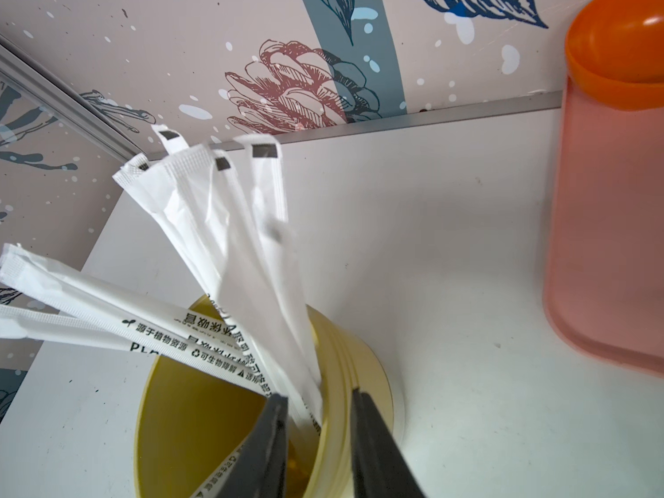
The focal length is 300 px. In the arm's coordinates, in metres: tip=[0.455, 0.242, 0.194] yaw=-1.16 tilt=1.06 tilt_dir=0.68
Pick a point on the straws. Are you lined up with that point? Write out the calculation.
Straws: pixel (237, 260)
Where the gripper would land if it went straight down: (415, 421)
Gap right in the image ≈ -0.022 m
Gap up in the image ≈ 0.044 m
Image right, in the arm's axes = (cos(yaw), sin(yaw)) = (cos(-1.16), sin(-1.16)) = (0.399, -0.917)
Image up, in the arm's axes = (-sin(yaw), cos(yaw)) = (0.917, 0.399)
Move = gap right · image right + gap up · image up = -0.022 · (0.399, -0.917) + 0.044 · (0.917, 0.399) = (0.032, 0.038) m
Target = tip + move = (0.455, 0.242) + (0.032, 0.038) = (0.487, 0.280) m
Distance to move = √(0.032² + 0.038²) = 0.050 m
Lined up (within 0.02 m)? 0.050 ≥ 0.02, so no
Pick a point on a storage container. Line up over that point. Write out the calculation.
Storage container: pixel (173, 412)
Where the gripper would land if it went straight down: (415, 421)
Gap right in the image ≈ -0.113 m
Gap up in the image ≈ 0.001 m
Image right, in the arm's axes = (cos(yaw), sin(yaw)) = (cos(-1.16), sin(-1.16)) = (0.399, -0.917)
Image up, in the arm's axes = (-sin(yaw), cos(yaw)) = (0.917, 0.399)
Move = gap right · image right + gap up · image up = -0.113 · (0.399, -0.917) + 0.001 · (0.917, 0.399) = (-0.044, 0.104) m
Target = tip + move = (0.455, 0.242) + (-0.044, 0.104) = (0.411, 0.346) m
Distance to move = √((-0.044)² + 0.104²) = 0.113 m
Lined up before moving (within 0.02 m)? 0.113 ≥ 0.02, so no
